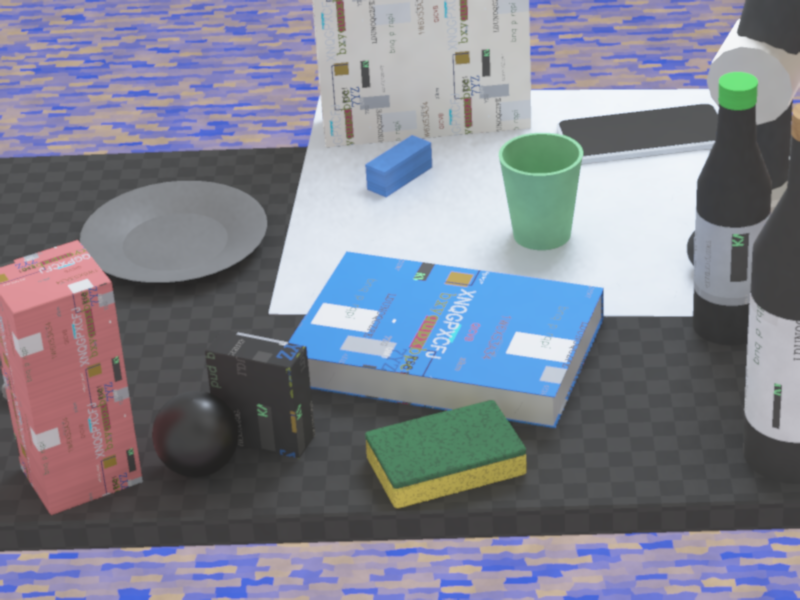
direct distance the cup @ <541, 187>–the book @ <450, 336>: 18 centimetres.
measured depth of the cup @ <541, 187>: 186 centimetres.
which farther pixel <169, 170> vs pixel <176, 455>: Pixel <169, 170>.
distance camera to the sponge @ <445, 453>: 164 centimetres.
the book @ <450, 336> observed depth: 176 centimetres.
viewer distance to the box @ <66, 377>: 159 centimetres.
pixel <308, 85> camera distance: 379 centimetres.
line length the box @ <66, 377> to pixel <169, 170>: 51 centimetres.
